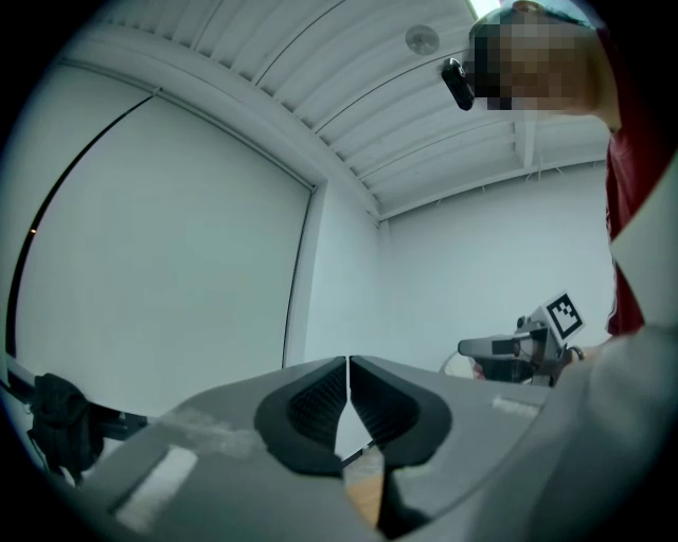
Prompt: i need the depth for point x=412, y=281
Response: 5.3ft

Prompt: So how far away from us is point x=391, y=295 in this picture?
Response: 5.6ft

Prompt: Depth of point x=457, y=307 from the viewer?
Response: 4.1ft

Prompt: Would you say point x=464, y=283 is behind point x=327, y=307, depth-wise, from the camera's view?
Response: yep

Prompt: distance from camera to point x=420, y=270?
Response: 5.3ft

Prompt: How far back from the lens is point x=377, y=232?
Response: 6.7ft

